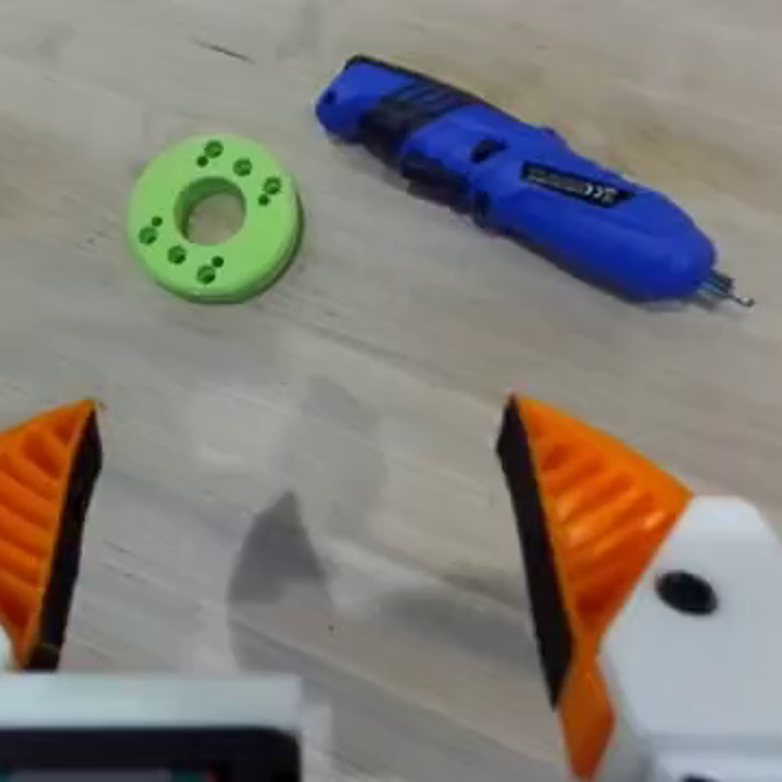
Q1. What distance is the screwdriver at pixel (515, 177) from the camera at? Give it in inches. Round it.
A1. 15 inches

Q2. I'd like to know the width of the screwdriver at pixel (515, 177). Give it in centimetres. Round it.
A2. 5 centimetres

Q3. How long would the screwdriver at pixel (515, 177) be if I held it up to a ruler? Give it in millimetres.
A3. 233 millimetres

